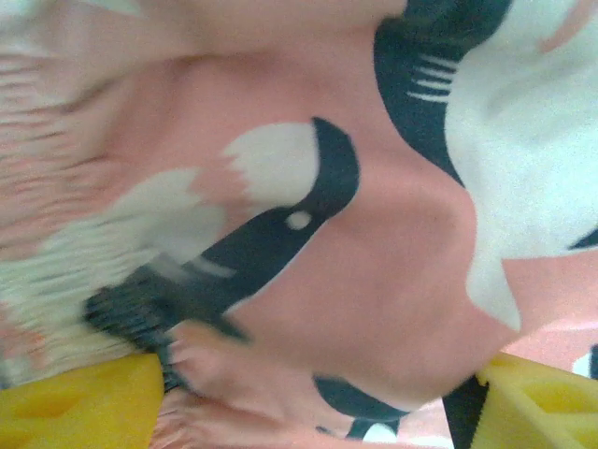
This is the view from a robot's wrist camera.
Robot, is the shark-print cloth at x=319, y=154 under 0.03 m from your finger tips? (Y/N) N.
